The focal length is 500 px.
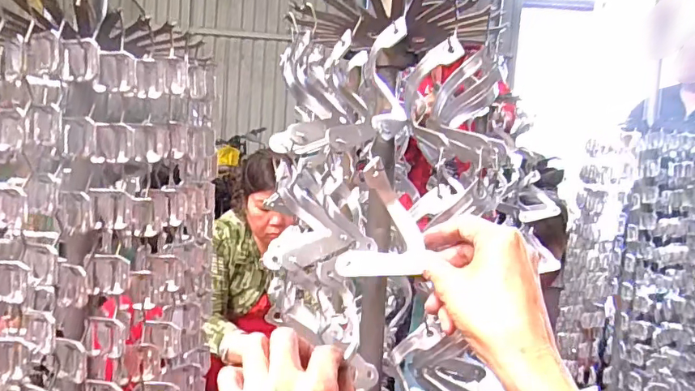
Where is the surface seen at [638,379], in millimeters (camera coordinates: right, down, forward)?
(543, 342, 932)

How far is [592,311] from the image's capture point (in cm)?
97.4

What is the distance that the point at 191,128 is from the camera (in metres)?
0.424

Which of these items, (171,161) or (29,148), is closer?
(29,148)

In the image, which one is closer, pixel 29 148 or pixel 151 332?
pixel 29 148

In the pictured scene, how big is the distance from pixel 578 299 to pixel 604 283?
0.066m

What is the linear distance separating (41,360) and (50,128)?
171 mm

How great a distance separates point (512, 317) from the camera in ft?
0.938

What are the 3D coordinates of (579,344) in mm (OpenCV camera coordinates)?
(460, 295, 991)

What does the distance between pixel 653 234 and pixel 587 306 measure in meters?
0.184

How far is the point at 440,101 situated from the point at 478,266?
0.180 metres

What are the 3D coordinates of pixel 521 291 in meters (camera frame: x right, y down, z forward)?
(0.101, 0.056, 0.291)

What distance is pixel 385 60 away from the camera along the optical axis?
0.492 metres

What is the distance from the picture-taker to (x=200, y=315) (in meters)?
0.459

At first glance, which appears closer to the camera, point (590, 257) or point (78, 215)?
point (78, 215)

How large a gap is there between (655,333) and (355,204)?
2.306ft

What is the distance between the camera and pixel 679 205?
0.905m

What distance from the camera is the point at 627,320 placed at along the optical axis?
3.090 ft

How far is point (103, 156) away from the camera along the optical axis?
0.381m

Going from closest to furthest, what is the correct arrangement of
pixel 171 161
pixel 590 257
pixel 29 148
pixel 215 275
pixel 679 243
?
1. pixel 29 148
2. pixel 171 161
3. pixel 679 243
4. pixel 590 257
5. pixel 215 275

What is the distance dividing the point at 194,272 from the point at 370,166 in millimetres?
188

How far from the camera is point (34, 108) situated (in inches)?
14.23

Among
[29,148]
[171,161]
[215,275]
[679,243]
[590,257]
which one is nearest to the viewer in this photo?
[29,148]
